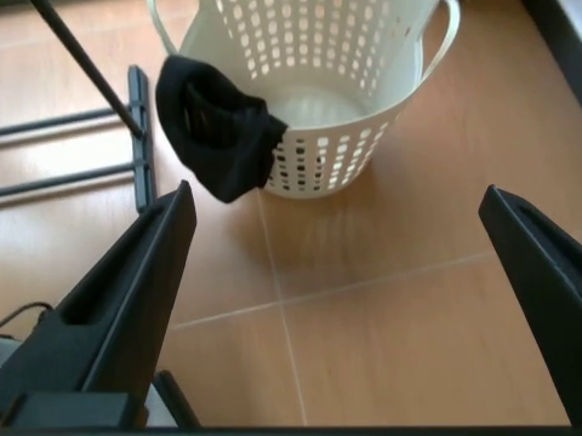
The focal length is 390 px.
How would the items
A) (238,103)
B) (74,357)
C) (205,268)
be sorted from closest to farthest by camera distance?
(74,357) → (238,103) → (205,268)

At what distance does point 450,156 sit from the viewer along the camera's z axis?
868 mm

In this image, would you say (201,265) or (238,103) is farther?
(201,265)

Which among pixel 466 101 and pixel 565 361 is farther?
pixel 466 101

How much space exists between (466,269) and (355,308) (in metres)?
0.24

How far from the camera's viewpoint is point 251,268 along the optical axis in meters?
0.79

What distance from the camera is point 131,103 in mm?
894

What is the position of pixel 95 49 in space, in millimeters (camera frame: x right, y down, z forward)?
(-468, -405, 964)

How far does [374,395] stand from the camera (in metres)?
0.70

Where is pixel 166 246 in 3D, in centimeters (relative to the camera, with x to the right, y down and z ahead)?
(-5.0, 1.2, 16.4)

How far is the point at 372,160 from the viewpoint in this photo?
2.857 ft

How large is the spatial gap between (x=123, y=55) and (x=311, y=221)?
60.4cm

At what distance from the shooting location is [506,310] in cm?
74.8

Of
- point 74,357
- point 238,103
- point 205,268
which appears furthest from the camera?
point 205,268

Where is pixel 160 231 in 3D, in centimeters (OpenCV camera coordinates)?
(-5.2, 0.6, 16.2)

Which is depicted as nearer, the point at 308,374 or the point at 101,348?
the point at 101,348

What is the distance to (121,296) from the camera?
0.430 ft

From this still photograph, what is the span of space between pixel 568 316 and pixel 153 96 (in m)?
0.94

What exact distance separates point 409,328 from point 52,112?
0.90 meters

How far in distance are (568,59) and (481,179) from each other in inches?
15.00

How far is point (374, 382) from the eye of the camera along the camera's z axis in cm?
71.1

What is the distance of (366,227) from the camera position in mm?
817

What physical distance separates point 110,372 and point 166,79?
51.5 centimetres
